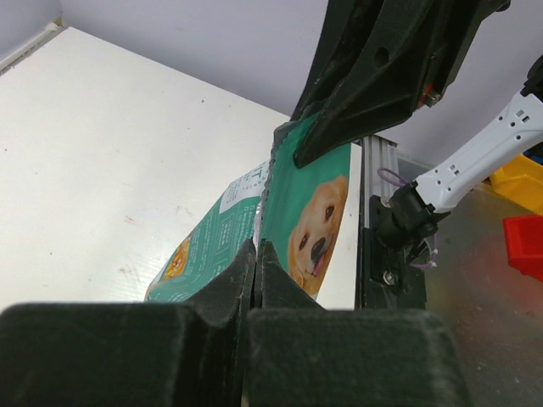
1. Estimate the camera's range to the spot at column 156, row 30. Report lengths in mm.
721 millimetres.
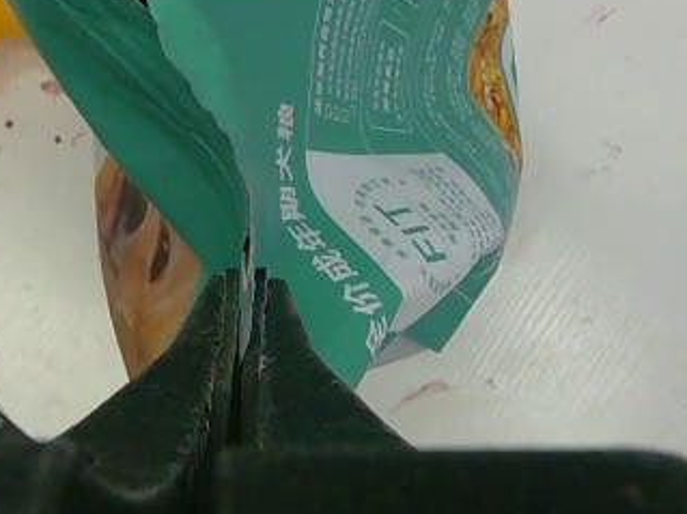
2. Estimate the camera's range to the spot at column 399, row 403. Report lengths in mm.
468 millimetres.
